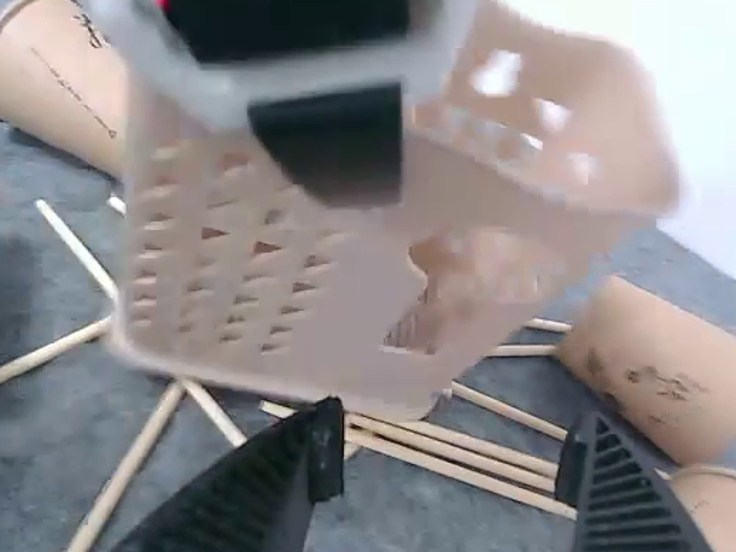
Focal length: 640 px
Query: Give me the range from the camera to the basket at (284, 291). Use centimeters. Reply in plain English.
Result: The distance from the camera to the basket at (284, 291) is 20.6 cm.
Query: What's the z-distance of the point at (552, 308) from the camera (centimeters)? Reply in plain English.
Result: From where the picture was taken, the point at (552, 308) is about 37.4 cm away.
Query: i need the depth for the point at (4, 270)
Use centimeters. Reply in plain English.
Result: The point at (4, 270) sits 29.2 cm from the camera.
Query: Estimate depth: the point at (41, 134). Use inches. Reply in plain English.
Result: The z-distance from the camera to the point at (41, 134) is 12.8 in.
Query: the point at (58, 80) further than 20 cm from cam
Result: Yes
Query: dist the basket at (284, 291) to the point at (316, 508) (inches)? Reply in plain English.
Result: The actual distance between the basket at (284, 291) and the point at (316, 508) is close to 4.0 in.
